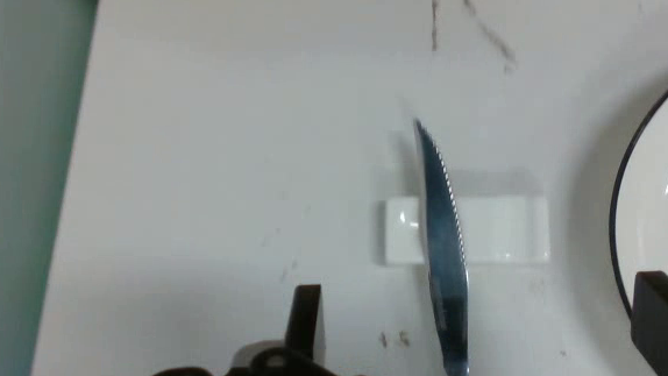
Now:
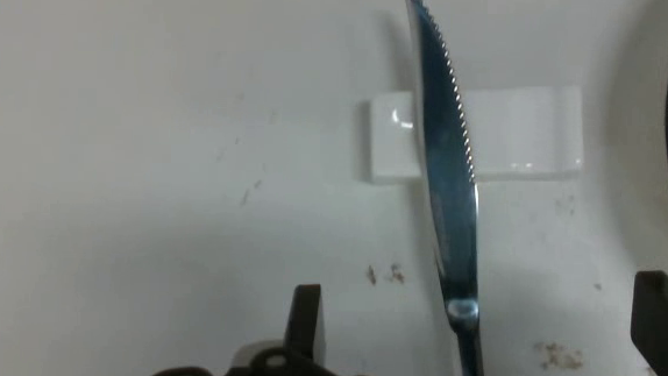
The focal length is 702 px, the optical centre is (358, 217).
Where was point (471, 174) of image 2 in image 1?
[463, 257]
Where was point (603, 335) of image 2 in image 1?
out of view
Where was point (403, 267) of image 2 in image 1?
[409, 333]
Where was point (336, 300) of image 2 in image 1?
[355, 360]
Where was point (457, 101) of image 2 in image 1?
[452, 206]
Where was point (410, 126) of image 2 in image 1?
[416, 224]
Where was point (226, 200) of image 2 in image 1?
[269, 277]
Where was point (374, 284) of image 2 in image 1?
[385, 347]
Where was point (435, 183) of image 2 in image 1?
[435, 268]
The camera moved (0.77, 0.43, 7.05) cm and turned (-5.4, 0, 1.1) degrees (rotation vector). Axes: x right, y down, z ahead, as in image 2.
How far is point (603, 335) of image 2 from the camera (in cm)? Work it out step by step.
Match in image 1: out of view, so can't triangulate
Estimated depth ≈ 24.6 cm
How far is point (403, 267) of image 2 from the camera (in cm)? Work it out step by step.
Match in image 1: (409, 333)
Lens distortion: small
Without the rotation = (409, 333) rotated by (5.4, 0, -1.1) degrees = (410, 265)
Disparity in x = 410 - 403 = 7 px, too small to triangulate
Estimated depth ≈ 25.8 cm
